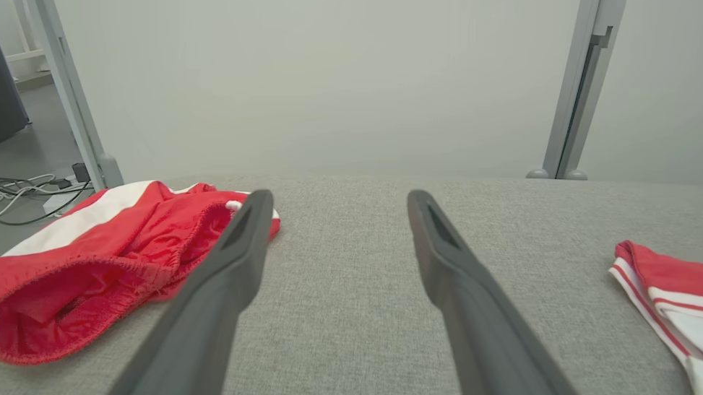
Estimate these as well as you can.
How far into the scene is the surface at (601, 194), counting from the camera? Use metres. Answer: 0.373m
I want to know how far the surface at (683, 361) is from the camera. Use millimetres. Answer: 194mm
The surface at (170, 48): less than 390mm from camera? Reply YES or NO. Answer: NO
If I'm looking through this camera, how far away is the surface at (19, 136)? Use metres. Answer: 1.702m
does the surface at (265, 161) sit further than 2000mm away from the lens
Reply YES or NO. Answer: NO
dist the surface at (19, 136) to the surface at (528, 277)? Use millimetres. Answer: 2340mm
